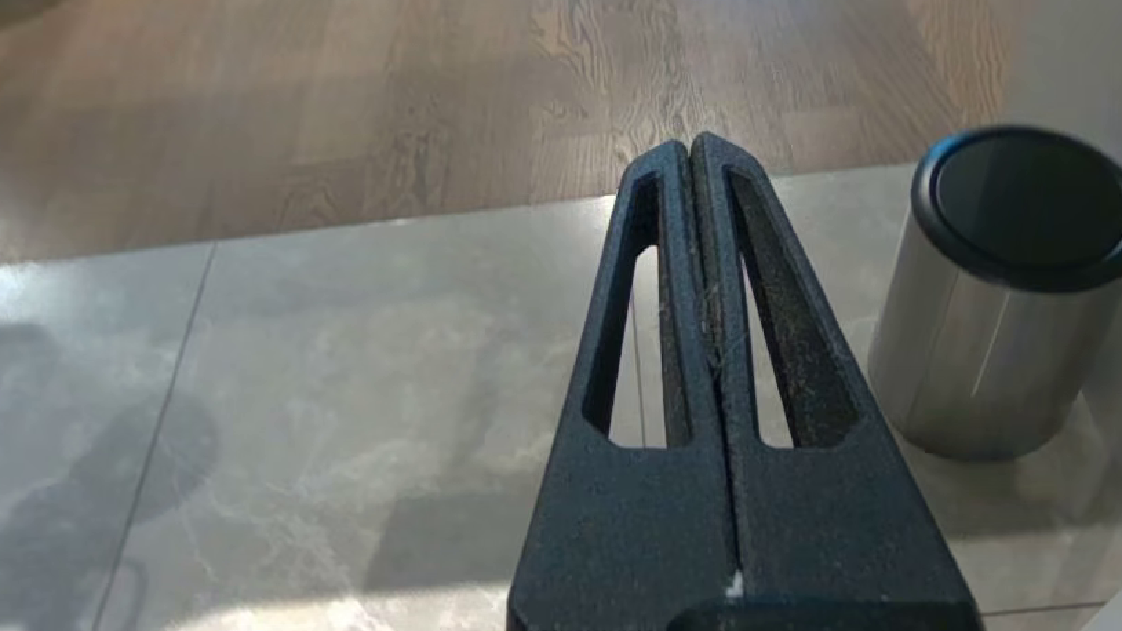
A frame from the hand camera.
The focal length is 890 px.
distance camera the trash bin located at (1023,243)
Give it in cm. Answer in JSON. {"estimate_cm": 78.3}
